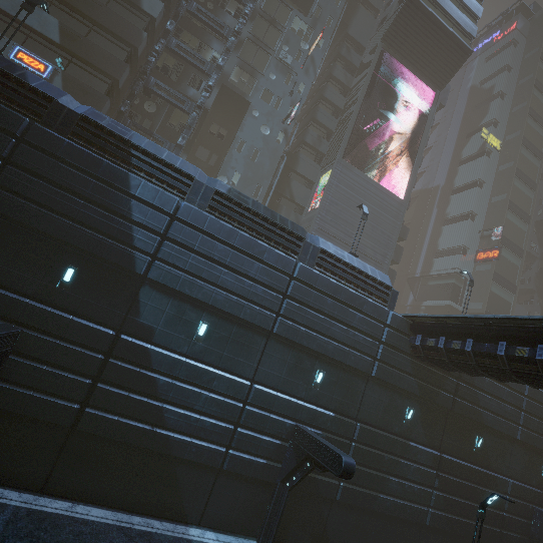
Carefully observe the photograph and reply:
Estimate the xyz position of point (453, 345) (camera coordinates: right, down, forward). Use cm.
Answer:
(843, 347, 1541)

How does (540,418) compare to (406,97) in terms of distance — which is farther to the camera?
(406,97)

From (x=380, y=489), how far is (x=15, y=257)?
19.0 metres

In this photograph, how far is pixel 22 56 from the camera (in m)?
19.8

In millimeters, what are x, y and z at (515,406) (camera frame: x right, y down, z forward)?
(15211, 8495, 20810)

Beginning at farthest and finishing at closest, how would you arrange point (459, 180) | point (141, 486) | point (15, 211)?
1. point (459, 180)
2. point (141, 486)
3. point (15, 211)

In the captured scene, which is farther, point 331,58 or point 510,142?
point 510,142

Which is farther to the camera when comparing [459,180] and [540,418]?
[459,180]

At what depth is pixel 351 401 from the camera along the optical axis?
16.0 meters

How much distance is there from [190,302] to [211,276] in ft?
4.64

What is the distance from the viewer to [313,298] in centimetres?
1555

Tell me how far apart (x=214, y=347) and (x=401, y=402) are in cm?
1073

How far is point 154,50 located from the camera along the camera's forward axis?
2493 cm

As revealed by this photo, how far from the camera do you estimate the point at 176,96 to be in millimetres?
25298

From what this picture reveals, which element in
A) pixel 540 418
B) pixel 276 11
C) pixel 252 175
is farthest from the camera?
pixel 276 11

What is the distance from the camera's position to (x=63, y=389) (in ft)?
35.6

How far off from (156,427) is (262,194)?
21.8 metres

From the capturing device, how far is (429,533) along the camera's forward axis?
56.2 feet

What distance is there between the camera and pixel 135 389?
38.8 ft

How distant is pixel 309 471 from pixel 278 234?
1038 cm

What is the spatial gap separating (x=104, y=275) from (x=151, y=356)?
365 cm

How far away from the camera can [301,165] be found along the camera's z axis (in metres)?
33.1

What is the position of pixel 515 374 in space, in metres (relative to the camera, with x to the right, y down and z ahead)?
(9.77, 4.17, 13.41)
